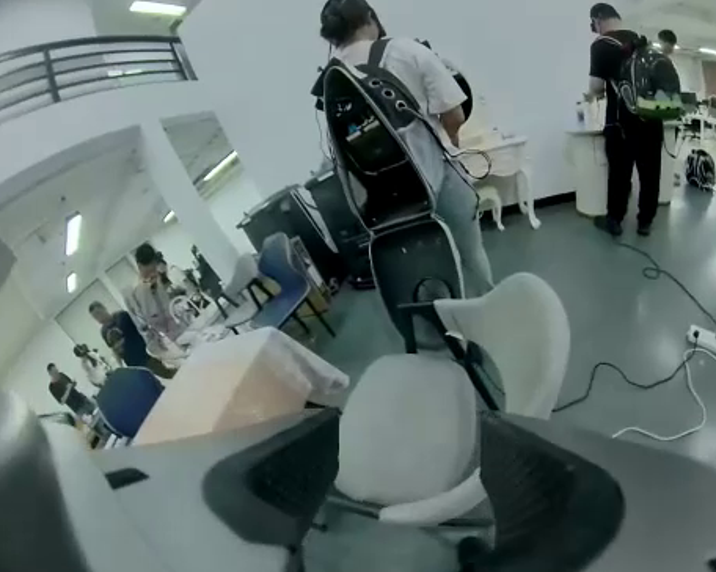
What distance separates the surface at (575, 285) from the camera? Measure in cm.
100.1 cm
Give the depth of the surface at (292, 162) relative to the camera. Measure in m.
2.348 m
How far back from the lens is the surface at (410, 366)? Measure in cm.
68.5 cm
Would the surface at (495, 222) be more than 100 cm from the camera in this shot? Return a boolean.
true
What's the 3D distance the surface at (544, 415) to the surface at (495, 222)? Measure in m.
2.204 m
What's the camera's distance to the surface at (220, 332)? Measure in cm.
166.5 cm
